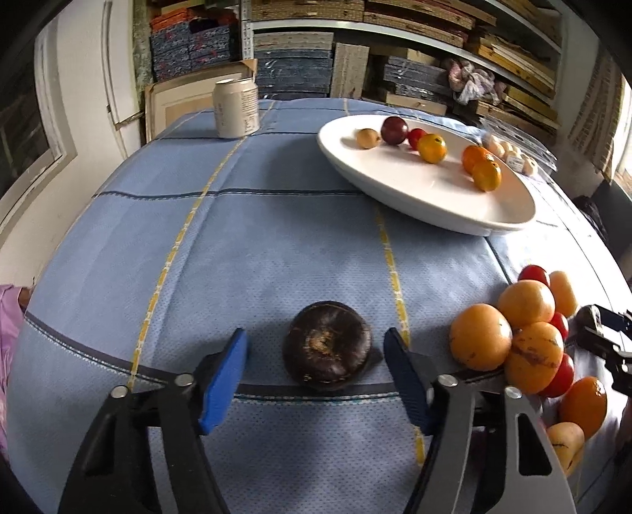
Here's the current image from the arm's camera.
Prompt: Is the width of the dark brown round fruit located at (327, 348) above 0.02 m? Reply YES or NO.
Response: YES

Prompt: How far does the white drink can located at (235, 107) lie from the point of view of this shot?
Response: 0.263 m

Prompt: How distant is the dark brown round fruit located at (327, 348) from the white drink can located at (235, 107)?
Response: 0.320 m

